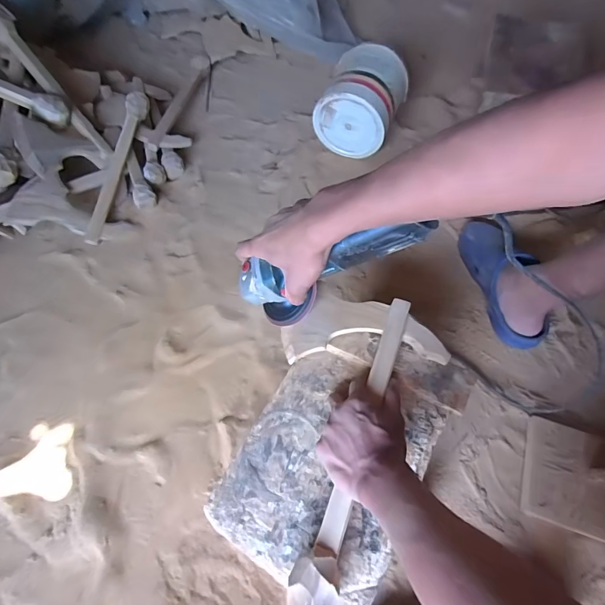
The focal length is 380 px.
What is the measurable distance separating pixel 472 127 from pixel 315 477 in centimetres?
40.2

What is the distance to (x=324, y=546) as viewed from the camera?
1.281 feet

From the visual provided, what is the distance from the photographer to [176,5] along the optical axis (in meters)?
1.016

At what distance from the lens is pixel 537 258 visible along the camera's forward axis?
0.651 m

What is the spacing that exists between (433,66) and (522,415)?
1.046m

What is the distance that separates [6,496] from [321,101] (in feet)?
3.121

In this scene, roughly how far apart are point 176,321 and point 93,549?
0.379 metres

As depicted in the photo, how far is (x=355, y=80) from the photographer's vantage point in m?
0.838

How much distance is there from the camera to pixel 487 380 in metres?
0.674

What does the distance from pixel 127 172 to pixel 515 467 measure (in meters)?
0.989

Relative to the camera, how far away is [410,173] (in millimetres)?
298

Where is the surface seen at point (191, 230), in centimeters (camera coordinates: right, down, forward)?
(-25.0, -16.2, 85.8)

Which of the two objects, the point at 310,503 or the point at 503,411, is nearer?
the point at 310,503

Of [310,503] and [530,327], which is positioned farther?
[530,327]

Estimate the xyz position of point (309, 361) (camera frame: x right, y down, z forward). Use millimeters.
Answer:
(10, 83, 538)

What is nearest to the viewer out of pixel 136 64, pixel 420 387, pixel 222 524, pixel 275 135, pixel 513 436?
pixel 222 524

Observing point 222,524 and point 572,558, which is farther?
point 572,558

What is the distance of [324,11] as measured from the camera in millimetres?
1066

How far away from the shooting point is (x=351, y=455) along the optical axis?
1.346ft

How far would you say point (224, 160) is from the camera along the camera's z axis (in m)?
0.952

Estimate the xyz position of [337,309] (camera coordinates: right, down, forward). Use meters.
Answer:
(0.050, 0.011, 0.542)

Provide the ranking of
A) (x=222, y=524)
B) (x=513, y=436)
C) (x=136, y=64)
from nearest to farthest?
1. (x=222, y=524)
2. (x=513, y=436)
3. (x=136, y=64)

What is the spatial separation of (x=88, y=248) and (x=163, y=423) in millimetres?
430
